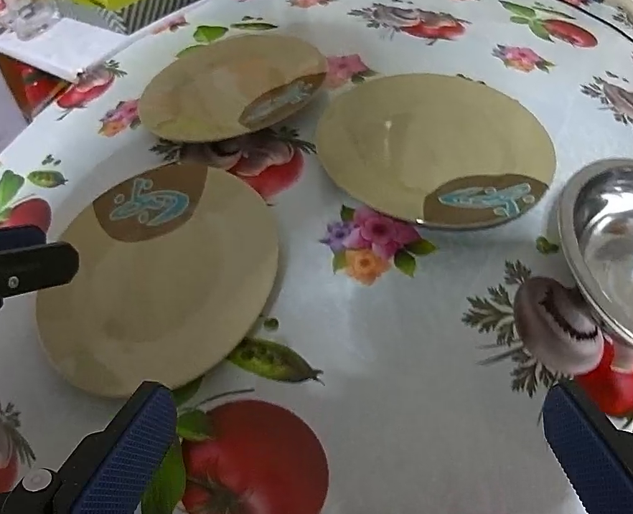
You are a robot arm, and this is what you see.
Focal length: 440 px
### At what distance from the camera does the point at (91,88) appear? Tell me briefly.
It's roughly 14.8 inches from the lens.

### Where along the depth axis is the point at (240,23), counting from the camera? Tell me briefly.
Estimated at 16.4 inches.

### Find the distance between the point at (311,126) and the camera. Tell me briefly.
About 11.7 inches from the camera.

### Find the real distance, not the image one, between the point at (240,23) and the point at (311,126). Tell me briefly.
Just about 8.3 inches.

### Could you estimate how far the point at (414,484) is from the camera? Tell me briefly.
The point at (414,484) sits about 6.3 inches away.

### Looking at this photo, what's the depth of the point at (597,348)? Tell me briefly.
That's 7.2 inches.

